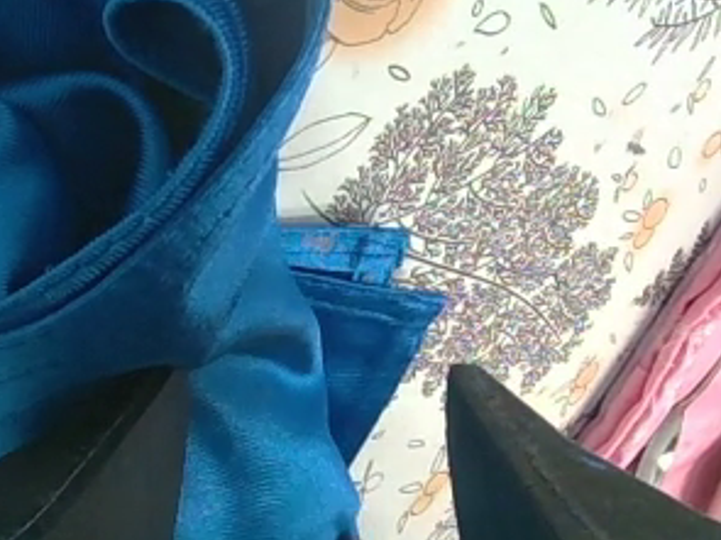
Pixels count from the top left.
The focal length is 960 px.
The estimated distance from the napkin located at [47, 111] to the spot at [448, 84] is 0.082 metres.
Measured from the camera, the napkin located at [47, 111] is 0.118 metres away.
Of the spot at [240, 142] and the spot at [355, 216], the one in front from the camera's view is the spot at [240, 142].
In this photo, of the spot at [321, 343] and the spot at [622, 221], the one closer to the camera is the spot at [321, 343].
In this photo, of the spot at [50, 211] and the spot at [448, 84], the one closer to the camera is the spot at [50, 211].
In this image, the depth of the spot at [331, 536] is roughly 0.195 metres.
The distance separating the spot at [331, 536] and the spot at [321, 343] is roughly 0.041 metres.
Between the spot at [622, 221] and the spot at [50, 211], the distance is 0.171 metres.
